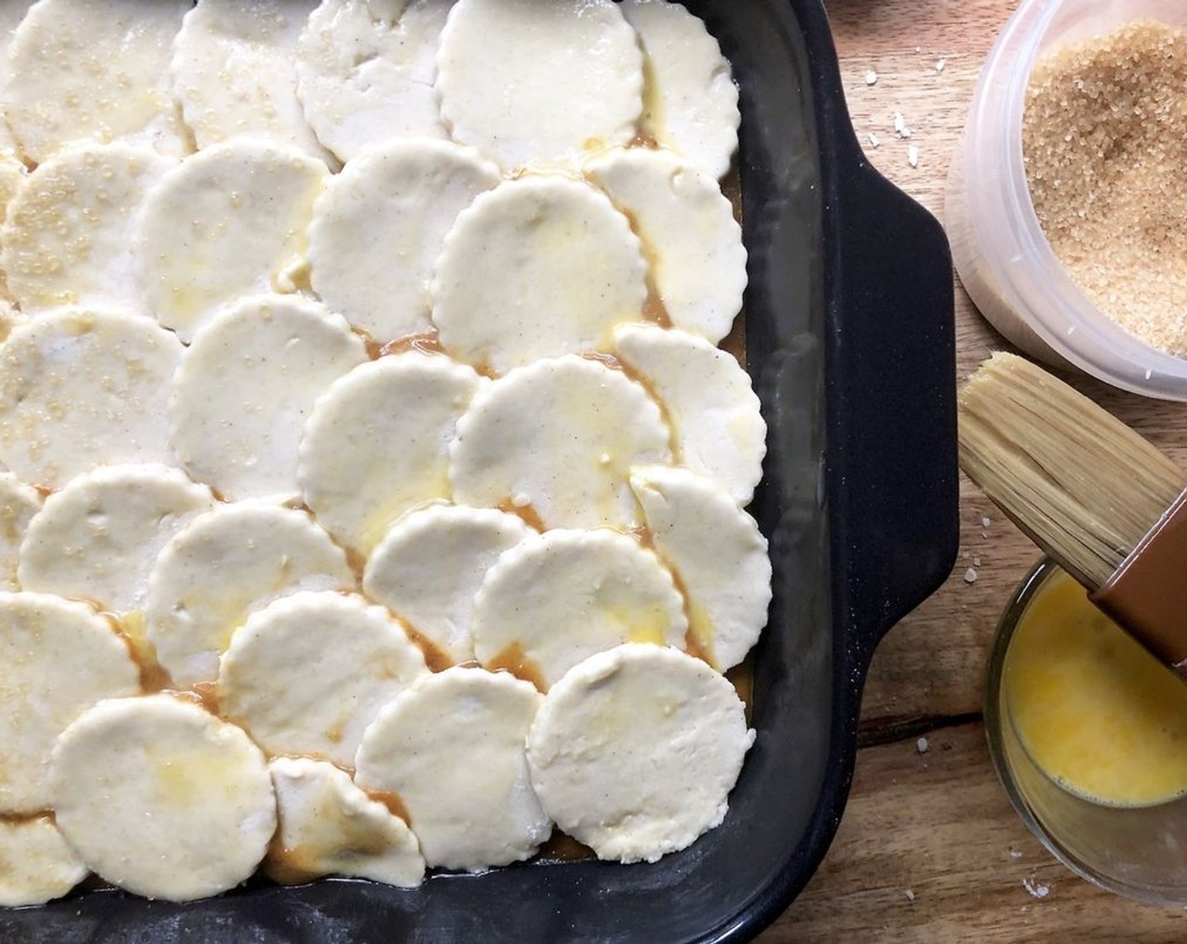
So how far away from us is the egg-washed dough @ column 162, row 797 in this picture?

About 415 millimeters

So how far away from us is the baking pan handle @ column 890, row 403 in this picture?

About 401 millimeters

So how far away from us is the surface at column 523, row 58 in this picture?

About 437 millimeters

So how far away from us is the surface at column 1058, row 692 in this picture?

About 453 millimeters

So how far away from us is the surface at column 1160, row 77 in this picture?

About 461 millimeters

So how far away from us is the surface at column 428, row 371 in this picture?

About 423 millimeters

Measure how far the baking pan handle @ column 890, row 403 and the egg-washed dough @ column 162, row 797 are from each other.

About 215 millimeters

